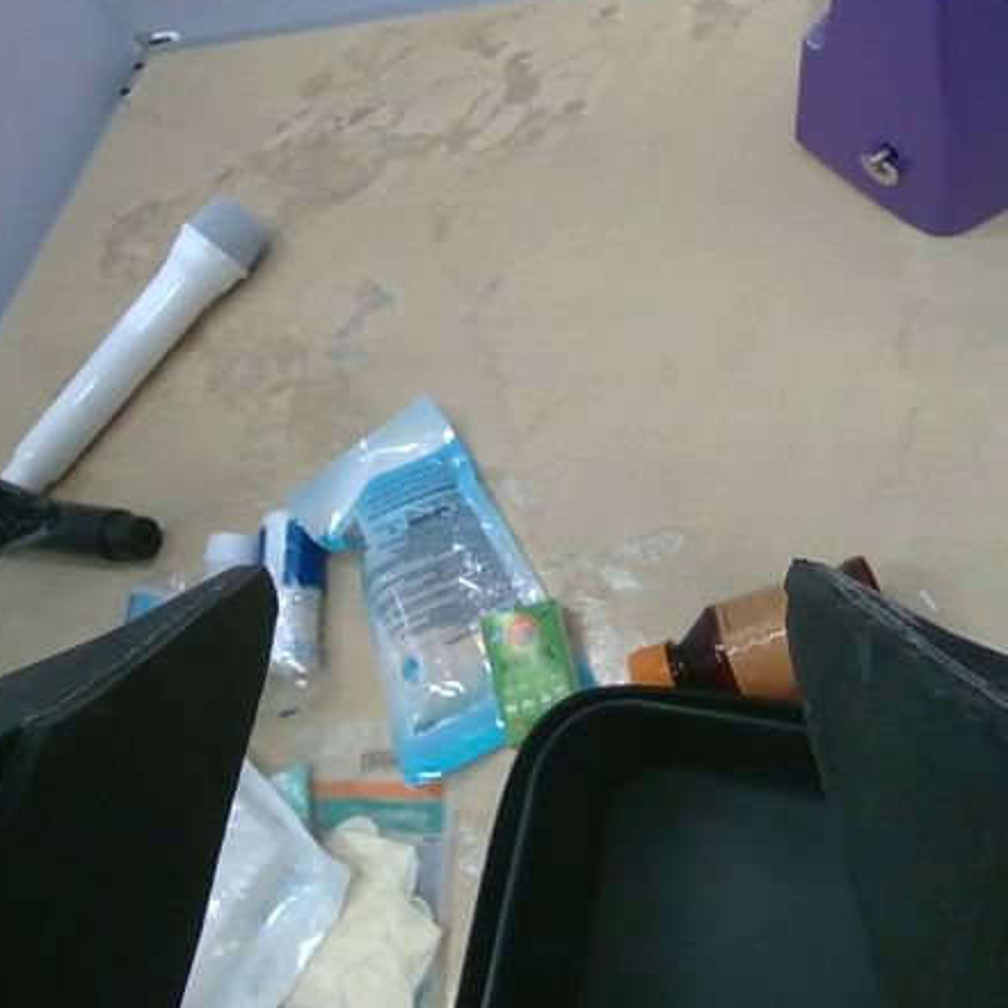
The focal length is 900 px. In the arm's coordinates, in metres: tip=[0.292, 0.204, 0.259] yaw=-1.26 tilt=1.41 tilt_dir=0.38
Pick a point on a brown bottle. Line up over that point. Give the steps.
Brown bottle: at (734, 645)
Going straight down, the gripper lands at: (781, 809)
Gap right in the picture ≈ -0.003 m
Gap up in the picture ≈ 0.050 m
Picture right, in the arm's axes = (cos(yaw), sin(yaw)) = (cos(-1.26), sin(-1.26)) = (0.306, -0.952)
Picture up, in the arm's axes = (-sin(yaw), cos(yaw)) = (0.952, 0.306)
Move = gap right × picture right + gap up × picture up = -0.003 × (0.306, -0.952) + 0.050 × (0.952, 0.306) = (0.047, 0.018) m
New position = tip + move = (0.292, 0.204) + (0.047, 0.018) = (0.339, 0.222) m
Length of the move = √(0.047² + 0.018²) = 0.050 m
Lined up already (within 0.02 m)? 0.050 ≥ 0.02, so no
